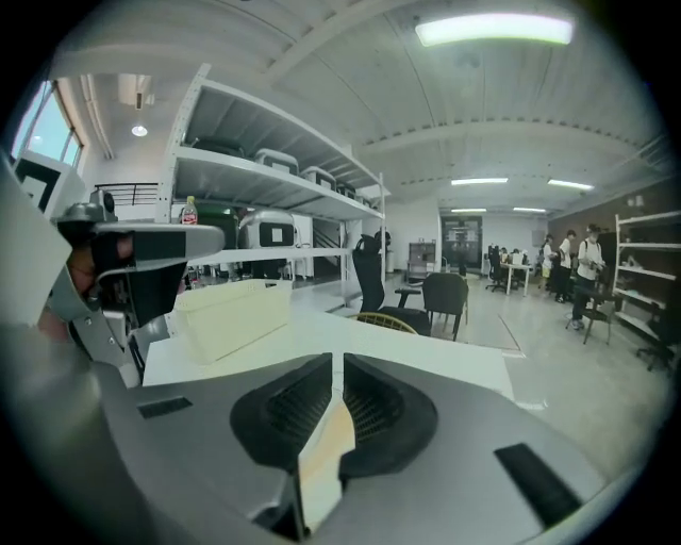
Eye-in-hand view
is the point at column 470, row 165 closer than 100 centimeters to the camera no
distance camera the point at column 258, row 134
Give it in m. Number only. 0.808
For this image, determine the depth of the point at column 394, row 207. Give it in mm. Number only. 4865
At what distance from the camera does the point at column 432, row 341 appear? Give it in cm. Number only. 37.7
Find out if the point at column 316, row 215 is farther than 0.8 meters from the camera yes
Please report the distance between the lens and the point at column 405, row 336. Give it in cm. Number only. 41.6
